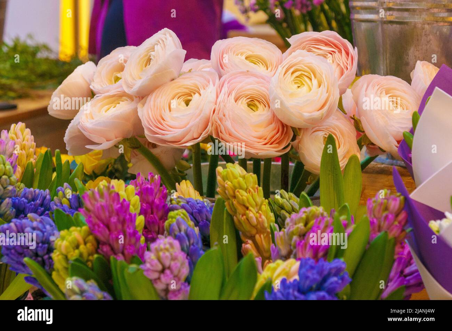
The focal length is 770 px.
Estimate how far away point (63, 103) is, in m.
0.82
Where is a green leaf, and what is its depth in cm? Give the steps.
Location: (222, 231)
Endpoints: (217, 198), (231, 272)
Size in pixels = sqrt((231 - 217)**2 + (272 - 198)**2) = 75 px
Actual size ~ 6.2 cm
Distance from the camera = focal length * actual size / size in pixels = 770 * 6.2 / 75 = 63.7 cm
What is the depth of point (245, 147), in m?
0.71
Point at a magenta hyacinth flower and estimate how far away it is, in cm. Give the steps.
Location: (112, 224)
Endpoints: (91, 190), (141, 259)
Size in pixels = sqrt((141 - 91)**2 + (259 - 190)**2) = 85 px
Actual size ~ 6.3 cm
Distance from the camera = focal length * actual size / size in pixels = 770 * 6.3 / 85 = 57.1 cm
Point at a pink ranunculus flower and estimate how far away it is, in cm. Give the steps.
Location: (249, 116)
Endpoints: (225, 74), (271, 156)
Size in pixels = sqrt((271 - 225)**2 + (156 - 74)**2) = 94 px
Actual size ~ 8.8 cm
Distance from the camera = focal length * actual size / size in pixels = 770 * 8.8 / 94 = 72.1 cm
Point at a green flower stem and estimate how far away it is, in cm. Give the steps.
Location: (197, 168)
Endpoints: (195, 143), (200, 194)
Size in pixels = sqrt((200 - 195)**2 + (194 - 143)**2) = 51 px
Actual size ~ 5.3 cm
Distance from the camera = focal length * actual size / size in pixels = 770 * 5.3 / 51 = 80.0 cm
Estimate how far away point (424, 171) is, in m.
0.62
